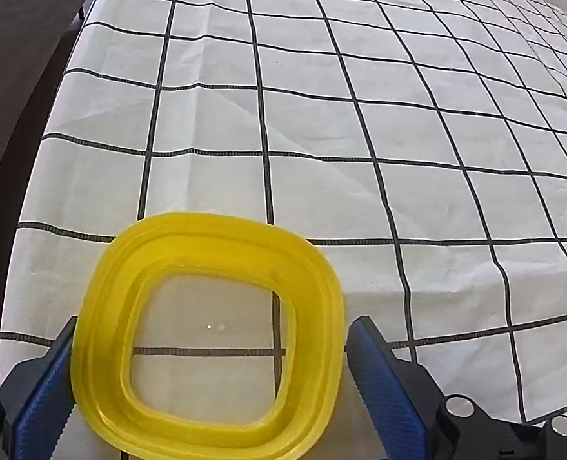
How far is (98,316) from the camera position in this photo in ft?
0.33

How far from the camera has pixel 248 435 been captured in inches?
3.94

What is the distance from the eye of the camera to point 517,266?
0.486 ft

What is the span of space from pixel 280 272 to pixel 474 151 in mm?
124

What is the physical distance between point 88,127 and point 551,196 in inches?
8.71

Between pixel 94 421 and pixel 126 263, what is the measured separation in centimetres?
4.7

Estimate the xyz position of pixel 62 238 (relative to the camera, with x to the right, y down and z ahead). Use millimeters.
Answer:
(-71, 3, 115)

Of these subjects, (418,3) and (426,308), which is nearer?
(426,308)

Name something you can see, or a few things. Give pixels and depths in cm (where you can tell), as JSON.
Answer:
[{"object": "checked tablecloth", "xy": [411, 112], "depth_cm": 18.5}, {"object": "yellow squarish plastic ring", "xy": [210, 238]}]

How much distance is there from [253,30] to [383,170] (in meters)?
0.11

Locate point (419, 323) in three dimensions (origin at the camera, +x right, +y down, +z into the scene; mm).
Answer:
(49, 32, 131)

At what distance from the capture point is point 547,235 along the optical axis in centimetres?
16.0

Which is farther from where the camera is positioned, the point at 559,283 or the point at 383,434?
the point at 559,283

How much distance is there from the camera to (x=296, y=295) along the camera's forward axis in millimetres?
120

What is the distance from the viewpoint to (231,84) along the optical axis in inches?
6.79

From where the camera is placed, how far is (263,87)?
175mm

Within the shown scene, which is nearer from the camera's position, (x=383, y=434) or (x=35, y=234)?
(x=383, y=434)

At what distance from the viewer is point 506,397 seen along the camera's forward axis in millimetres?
121
